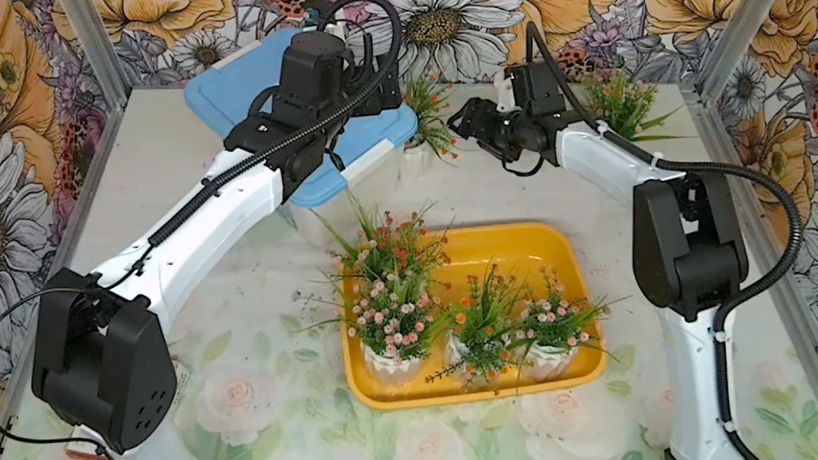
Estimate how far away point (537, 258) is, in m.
0.984
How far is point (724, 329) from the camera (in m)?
0.613
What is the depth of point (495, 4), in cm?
113.9
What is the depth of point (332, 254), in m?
0.842
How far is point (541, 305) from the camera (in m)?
0.785
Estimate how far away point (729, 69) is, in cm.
121.6
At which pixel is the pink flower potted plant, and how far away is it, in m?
(554, 329), 0.770 m
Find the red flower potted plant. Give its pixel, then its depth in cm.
(413, 241), 87.8 cm
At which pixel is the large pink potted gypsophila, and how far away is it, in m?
(391, 312), 0.783 m
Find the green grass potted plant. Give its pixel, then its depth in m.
(635, 109), 0.994 m
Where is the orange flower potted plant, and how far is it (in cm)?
(486, 334), 75.9 cm
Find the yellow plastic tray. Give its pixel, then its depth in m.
(529, 255), 0.975 m
